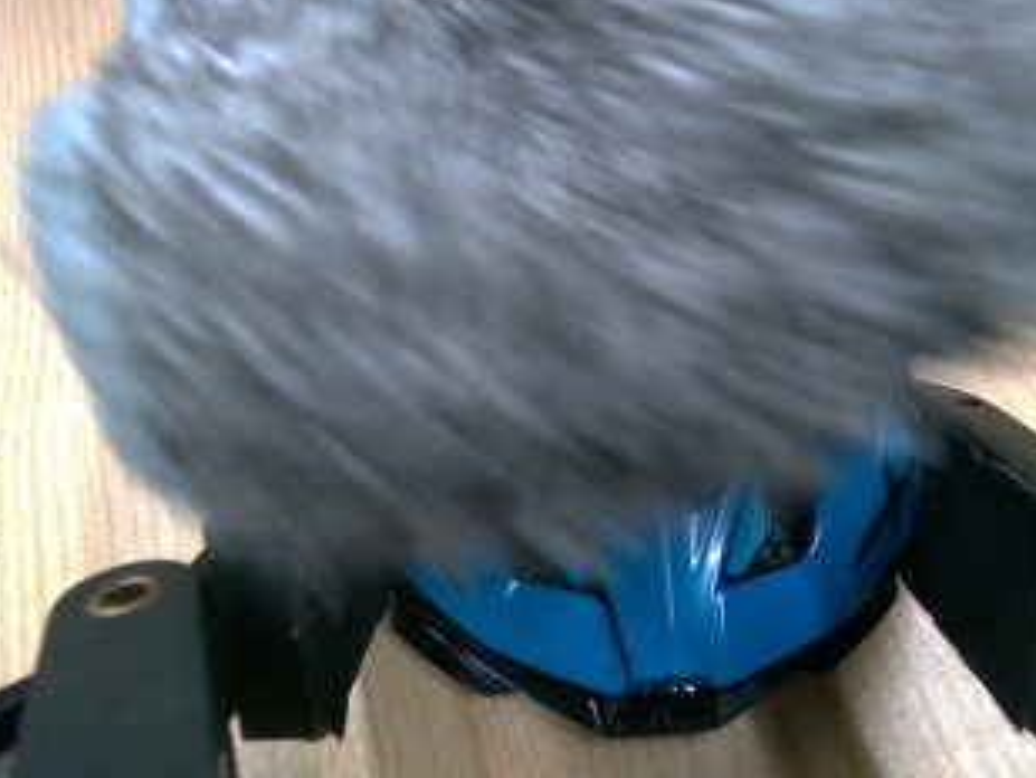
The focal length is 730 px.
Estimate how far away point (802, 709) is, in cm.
9.5
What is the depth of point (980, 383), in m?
0.116
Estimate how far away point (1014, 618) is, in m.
0.069
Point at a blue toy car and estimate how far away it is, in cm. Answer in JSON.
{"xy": [749, 588], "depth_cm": 7.4}
